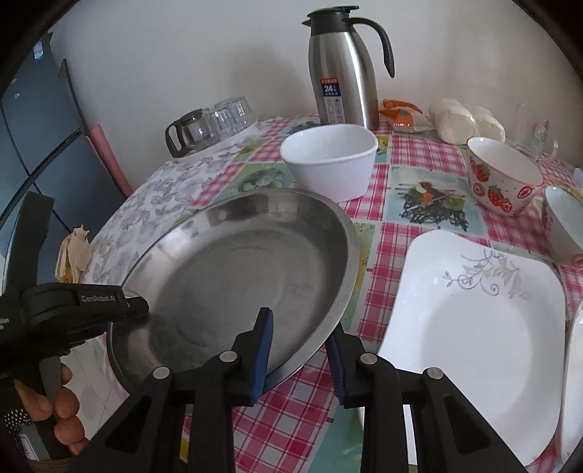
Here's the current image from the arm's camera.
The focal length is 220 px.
Is it the spot at pixel (314,248) or the spot at pixel (424,345) that's farther from the camera?
Answer:
The spot at pixel (314,248).
The spot at pixel (152,196) or the spot at pixel (129,329): which one is farther away from the camera?
Answer:
The spot at pixel (152,196).
Any idea how far the spot at pixel (424,345) is from the spot at pixel (152,196)?
Answer:
53.9cm.
Please tell me the depth of the spot at pixel (218,141) as seen from the camera.
Answer:
49.4cm.
Estimate how far from the lens the spot at pixel (301,182) is.
Answer:
23.5cm.
Check whether the distance from the camera to the spot at pixel (355,361) exceeds 10cm. (Y/N)
Answer:
N.
Say how far the spot at pixel (301,182) is from the spot at pixel (218,141).
Answer:
39.2cm.
